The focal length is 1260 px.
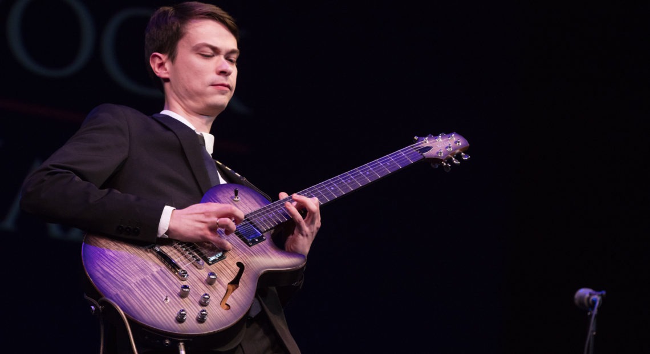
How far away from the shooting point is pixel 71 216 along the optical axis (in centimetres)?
396

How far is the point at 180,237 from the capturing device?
411 centimetres

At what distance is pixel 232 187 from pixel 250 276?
0.63 m

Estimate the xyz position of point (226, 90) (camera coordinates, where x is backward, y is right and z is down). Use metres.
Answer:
(-5.28, -0.42, -0.36)

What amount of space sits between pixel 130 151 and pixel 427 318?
5.10 meters

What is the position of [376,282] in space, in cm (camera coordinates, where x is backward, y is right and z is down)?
(-897, 36, 76)

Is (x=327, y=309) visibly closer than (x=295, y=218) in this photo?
No

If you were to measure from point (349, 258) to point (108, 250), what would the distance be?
4962 mm

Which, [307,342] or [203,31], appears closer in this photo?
[203,31]

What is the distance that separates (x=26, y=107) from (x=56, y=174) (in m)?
2.91

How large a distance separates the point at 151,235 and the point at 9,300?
276cm

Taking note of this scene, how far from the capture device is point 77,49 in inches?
282

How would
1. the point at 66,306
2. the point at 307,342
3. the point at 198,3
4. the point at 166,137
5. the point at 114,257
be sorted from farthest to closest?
the point at 307,342 → the point at 66,306 → the point at 198,3 → the point at 166,137 → the point at 114,257

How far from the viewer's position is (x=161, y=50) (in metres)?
5.47

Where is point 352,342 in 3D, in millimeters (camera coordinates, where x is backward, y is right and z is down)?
(-8656, 187, 1138)

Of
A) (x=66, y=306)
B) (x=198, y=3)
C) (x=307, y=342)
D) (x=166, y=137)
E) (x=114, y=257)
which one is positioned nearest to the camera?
(x=114, y=257)

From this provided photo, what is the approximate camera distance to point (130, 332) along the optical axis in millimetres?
3625

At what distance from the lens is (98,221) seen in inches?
156

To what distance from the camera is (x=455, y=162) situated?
19.7 feet

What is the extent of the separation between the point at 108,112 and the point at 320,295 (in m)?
4.17

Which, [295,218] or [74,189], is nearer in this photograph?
[74,189]

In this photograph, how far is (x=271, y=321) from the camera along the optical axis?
442 cm

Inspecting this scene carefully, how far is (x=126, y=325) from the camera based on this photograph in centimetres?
361
